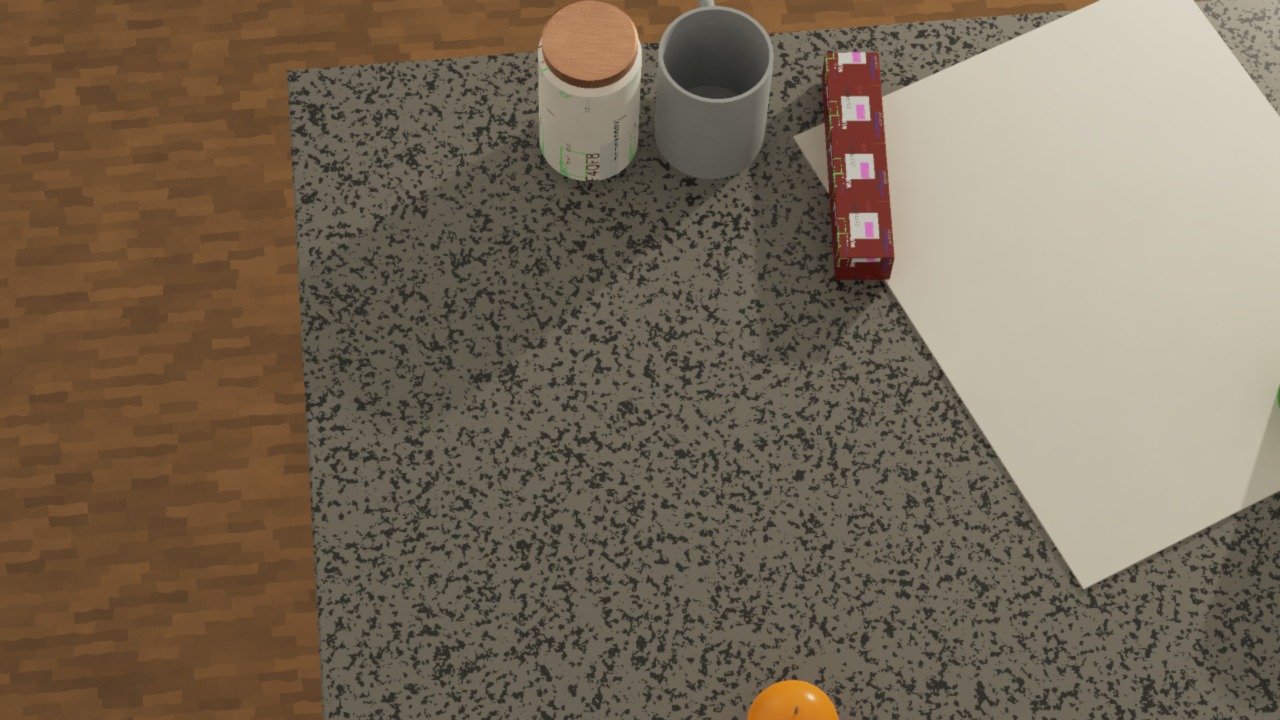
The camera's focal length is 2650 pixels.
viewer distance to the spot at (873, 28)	7 feet
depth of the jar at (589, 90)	6 feet
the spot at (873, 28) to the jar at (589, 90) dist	1 foot
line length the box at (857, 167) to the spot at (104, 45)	4 feet
